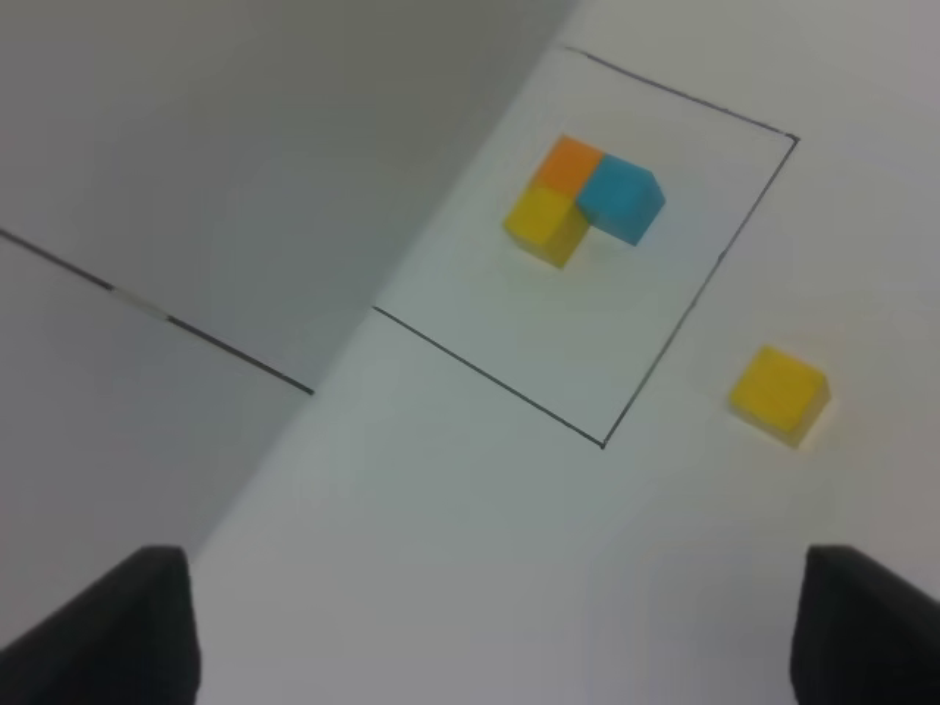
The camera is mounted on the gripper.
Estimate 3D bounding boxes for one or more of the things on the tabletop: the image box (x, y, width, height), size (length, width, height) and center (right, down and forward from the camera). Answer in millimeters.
blue cube: [577, 154, 88, 91]; [46, 43, 42]; [107, -101, 620] mm
yellow cube: [504, 185, 85, 82]; [45, 42, 42]; [58, -88, 640] mm

